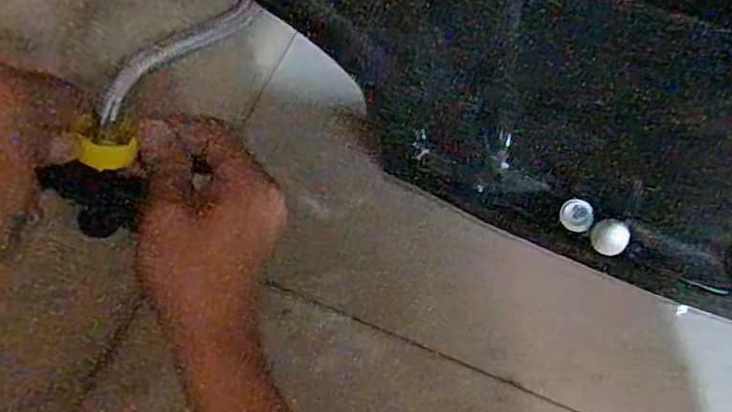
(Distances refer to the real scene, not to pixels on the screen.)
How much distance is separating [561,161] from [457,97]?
0.09m

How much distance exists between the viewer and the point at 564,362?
1.540 ft

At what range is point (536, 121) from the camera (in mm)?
473

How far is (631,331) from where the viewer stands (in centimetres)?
46.3

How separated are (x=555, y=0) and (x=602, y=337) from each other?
0.832 ft

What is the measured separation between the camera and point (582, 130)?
466 millimetres

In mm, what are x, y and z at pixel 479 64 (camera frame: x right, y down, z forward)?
(86, -104, 471)

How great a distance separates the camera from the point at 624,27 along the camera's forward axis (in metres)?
0.45

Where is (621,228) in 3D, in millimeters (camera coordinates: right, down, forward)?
(188, 16, 446)

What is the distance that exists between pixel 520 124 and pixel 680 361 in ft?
0.70

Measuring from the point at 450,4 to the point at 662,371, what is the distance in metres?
0.31

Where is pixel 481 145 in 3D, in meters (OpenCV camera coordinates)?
(0.090, -0.046, 0.482)

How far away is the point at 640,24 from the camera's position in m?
0.45

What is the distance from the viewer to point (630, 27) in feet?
1.47

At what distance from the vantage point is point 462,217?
491mm

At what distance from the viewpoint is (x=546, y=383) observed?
0.47m

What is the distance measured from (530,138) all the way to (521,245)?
0.08 meters

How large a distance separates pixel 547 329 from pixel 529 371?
0.117ft
